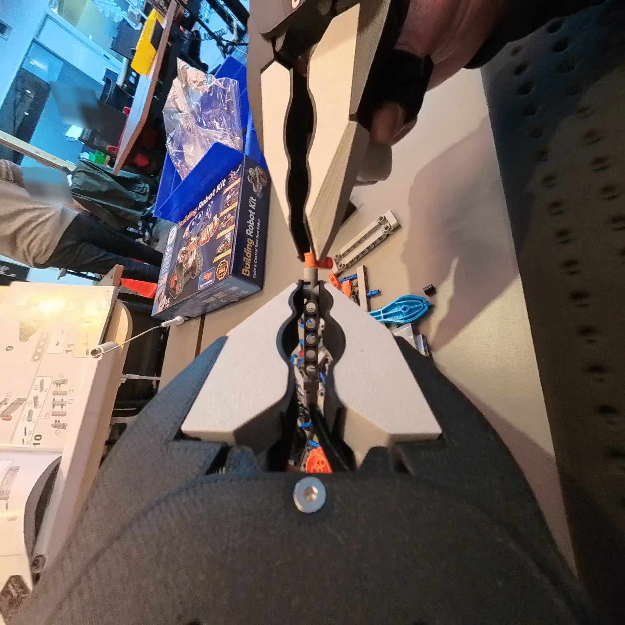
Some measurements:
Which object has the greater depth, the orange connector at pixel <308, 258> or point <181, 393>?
the orange connector at pixel <308, 258>
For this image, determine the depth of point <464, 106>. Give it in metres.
Somewhere near 0.256 m.
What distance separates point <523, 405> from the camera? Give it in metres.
I'd say 0.177 m.
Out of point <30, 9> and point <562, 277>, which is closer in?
Point <562, 277> is in front.
